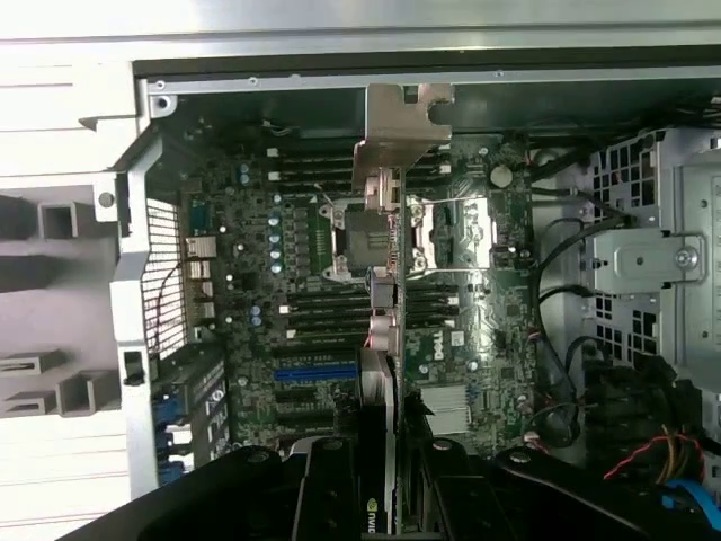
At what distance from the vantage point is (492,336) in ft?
1.343

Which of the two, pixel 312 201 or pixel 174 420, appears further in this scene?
pixel 312 201

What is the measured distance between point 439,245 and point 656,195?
170 millimetres

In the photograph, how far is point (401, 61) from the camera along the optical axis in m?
0.243

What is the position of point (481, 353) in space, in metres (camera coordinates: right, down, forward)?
(0.113, 0.072, 0.410)

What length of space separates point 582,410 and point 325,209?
28.5 cm

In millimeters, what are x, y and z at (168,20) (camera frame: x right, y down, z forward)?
(-173, -230, 396)

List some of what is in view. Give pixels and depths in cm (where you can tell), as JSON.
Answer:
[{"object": "gpu", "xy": [383, 321]}, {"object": "motherboard", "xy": [496, 339], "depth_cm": 40.9}]

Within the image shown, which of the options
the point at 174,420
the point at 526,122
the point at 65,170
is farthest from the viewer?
the point at 65,170

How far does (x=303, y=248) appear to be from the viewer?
0.390m

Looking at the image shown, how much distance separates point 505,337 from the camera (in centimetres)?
40.7

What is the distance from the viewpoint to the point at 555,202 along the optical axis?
1.373 feet

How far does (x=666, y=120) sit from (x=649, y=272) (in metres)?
0.119

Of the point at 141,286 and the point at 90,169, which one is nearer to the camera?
the point at 141,286

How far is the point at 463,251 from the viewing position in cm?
40.2

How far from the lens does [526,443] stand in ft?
1.367

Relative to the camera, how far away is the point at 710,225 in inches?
13.04

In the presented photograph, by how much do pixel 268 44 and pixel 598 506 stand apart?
427mm
